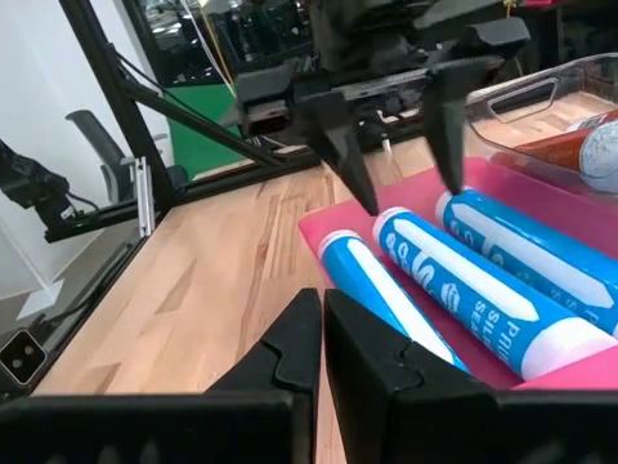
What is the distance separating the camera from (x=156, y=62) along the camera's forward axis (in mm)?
3995

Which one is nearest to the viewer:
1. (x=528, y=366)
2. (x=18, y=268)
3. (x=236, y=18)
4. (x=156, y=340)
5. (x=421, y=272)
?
(x=528, y=366)

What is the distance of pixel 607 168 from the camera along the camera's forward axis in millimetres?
263

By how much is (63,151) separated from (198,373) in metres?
3.216

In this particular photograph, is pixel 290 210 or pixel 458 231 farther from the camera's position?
pixel 290 210

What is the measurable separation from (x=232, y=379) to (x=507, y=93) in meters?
0.573

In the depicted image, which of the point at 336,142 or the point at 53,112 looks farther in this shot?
the point at 53,112

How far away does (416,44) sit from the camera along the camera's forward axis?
0.280 metres

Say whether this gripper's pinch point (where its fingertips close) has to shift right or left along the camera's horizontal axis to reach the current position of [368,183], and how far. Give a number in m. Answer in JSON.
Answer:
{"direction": "right", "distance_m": 0.031}

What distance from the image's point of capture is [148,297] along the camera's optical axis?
0.493m

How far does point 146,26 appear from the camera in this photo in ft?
12.632

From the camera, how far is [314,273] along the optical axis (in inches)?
17.00

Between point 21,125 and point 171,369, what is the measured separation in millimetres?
3049

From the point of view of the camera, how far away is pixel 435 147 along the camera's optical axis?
0.267 meters

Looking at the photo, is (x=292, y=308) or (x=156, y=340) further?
(x=156, y=340)

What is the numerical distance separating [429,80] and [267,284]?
10.21 inches

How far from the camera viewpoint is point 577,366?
189mm

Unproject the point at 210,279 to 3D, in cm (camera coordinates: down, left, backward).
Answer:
(5.5, 11.7, -48.7)

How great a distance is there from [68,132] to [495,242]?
11.233ft

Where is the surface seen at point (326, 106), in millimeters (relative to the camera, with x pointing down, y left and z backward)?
(-74, -10, -246)

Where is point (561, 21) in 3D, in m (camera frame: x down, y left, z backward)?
(-1.422, -1.703, -2.880)

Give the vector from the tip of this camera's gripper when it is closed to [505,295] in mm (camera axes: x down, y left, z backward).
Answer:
(19, -109, -138)

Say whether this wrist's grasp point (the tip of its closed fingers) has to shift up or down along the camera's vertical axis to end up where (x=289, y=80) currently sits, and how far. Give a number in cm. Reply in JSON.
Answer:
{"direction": "up", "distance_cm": 10.9}

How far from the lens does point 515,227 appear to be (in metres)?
0.303

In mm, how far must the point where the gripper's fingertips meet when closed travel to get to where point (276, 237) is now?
428

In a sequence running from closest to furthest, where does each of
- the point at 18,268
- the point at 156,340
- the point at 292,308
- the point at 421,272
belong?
the point at 292,308, the point at 421,272, the point at 156,340, the point at 18,268

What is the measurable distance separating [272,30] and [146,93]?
10.806 ft
